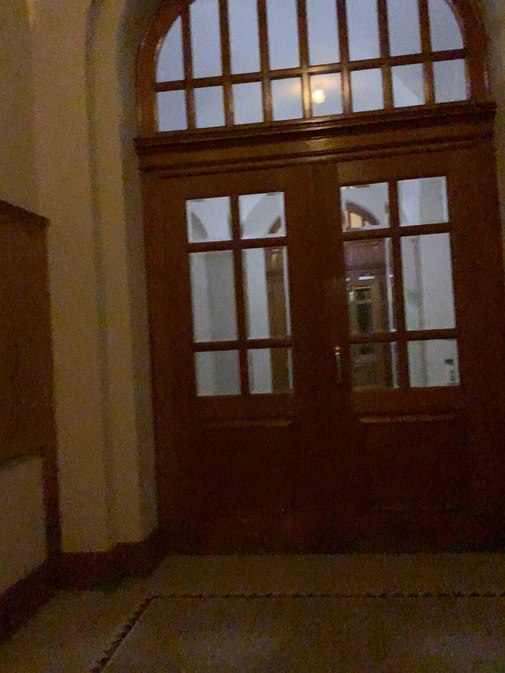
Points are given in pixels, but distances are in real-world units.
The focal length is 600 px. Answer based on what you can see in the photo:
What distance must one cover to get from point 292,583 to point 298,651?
0.79 m

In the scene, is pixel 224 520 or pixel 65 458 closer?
pixel 65 458

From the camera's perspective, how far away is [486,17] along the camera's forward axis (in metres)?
3.59

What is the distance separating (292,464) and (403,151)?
7.24 ft

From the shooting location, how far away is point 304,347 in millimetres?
4055

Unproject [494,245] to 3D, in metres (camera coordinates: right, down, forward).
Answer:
(1.55, -0.58, 3.85)

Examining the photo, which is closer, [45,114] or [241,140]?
[45,114]

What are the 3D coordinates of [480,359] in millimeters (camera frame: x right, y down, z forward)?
(1470, 145, 3892)

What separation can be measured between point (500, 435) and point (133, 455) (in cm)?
234

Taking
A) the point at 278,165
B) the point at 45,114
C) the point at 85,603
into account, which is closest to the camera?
the point at 85,603

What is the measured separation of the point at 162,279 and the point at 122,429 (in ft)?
3.48

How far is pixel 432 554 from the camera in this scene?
387 centimetres

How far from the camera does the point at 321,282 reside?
4.04 metres

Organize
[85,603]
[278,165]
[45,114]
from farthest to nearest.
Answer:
1. [278,165]
2. [45,114]
3. [85,603]

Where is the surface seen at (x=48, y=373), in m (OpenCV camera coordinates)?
(-1.24, 0.22, 3.69)

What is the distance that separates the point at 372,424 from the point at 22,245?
2439mm

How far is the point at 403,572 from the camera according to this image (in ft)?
11.9

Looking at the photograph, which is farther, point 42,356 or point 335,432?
point 335,432

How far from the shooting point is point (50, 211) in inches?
147

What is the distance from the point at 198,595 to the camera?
3.47 meters

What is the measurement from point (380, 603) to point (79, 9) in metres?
3.90

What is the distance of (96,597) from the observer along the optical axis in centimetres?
353

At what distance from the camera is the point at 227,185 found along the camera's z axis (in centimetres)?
412
